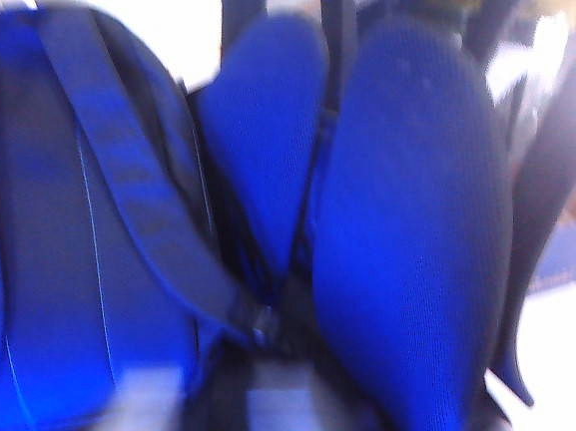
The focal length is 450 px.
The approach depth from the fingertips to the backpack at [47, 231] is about 312 millimeters.
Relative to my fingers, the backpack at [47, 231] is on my left.
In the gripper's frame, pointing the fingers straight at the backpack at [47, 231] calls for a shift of 220 millimeters left and 201 millimeters down.
